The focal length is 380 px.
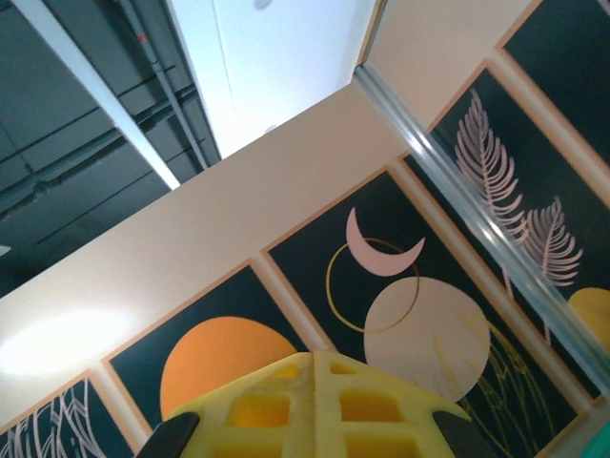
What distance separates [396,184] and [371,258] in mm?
168

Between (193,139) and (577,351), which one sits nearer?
(577,351)

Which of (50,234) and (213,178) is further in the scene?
(50,234)

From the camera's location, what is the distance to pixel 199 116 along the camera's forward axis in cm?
337.3

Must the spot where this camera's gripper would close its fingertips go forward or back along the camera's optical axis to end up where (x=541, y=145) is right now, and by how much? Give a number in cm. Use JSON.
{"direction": "forward", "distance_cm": 48.1}

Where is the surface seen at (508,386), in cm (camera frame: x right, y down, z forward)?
(39.8, 30.0, 72.7)

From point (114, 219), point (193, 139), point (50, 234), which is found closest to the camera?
point (193, 139)

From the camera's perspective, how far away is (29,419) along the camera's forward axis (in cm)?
64.4

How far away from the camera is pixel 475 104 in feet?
2.10

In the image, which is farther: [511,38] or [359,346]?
[359,346]

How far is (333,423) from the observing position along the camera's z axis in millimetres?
61

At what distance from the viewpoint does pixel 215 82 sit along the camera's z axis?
2353mm

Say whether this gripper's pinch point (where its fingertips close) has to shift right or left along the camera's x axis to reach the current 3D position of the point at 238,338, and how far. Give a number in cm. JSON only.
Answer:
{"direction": "left", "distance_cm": 12.5}

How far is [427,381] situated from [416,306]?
141mm

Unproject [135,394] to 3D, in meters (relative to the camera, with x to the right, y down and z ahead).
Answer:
(-0.302, 0.288, 0.667)

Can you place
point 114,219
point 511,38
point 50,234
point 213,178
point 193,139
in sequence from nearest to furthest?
point 511,38
point 213,178
point 193,139
point 50,234
point 114,219

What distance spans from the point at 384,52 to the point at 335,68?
2.69m

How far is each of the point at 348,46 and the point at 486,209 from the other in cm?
272.3

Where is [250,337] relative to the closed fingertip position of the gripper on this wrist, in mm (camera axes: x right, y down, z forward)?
(-104, 161, 613)

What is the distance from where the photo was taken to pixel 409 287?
2.477 feet

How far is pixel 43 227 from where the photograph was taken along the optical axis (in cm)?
382.4

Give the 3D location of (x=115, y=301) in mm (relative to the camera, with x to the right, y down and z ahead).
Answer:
(-350, 128, 693)

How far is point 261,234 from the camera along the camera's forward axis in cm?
74.7

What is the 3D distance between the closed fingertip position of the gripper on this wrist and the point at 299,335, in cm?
64.4

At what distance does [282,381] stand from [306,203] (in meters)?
0.70

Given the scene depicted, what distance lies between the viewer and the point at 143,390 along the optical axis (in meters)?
0.67

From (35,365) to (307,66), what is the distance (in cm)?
276.6
